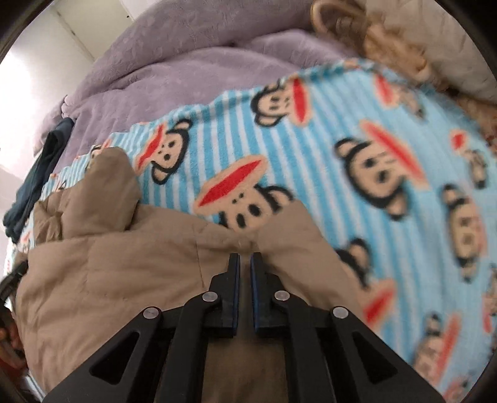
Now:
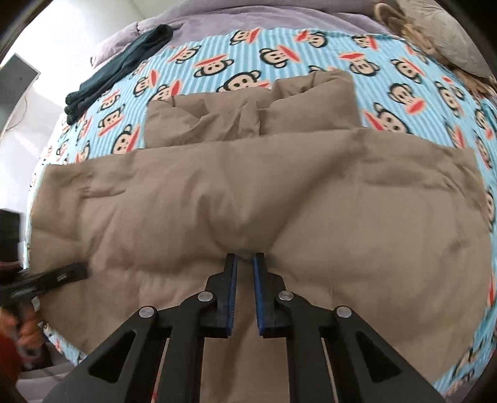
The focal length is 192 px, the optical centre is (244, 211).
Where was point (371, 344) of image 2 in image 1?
on the gripper
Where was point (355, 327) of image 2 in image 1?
on the gripper
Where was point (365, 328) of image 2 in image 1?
on the gripper
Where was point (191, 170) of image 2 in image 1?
out of view
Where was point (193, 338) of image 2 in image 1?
on the gripper
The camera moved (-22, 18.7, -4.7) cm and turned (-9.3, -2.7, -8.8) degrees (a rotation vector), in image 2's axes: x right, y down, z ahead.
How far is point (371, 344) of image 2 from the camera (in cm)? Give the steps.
Same point in image 1: it moves with the camera, so can't triangulate
Estimated depth ≈ 4.6 cm
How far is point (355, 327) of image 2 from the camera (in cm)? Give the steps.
Same point in image 1: it moves with the camera, so can't triangulate
Estimated depth ≈ 5.4 cm
